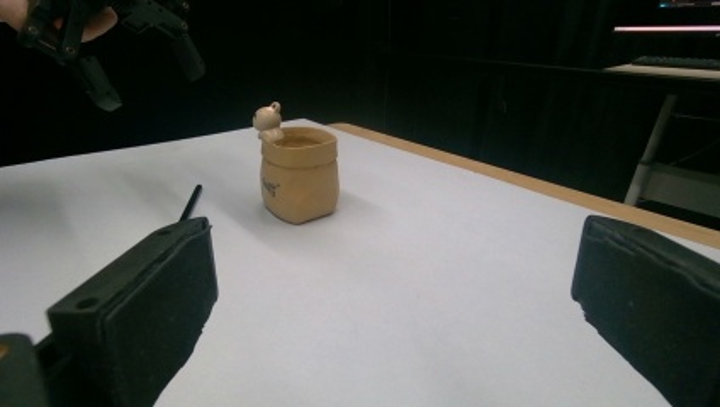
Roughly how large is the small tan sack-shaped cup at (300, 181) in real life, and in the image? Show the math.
Actual span ≈ 9.7 cm
Opposite edges: (300, 128), (300, 223)
Span in pixels = 223 − 128 = 95 px
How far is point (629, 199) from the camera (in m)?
1.430
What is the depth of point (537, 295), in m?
0.268
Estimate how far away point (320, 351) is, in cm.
21.7
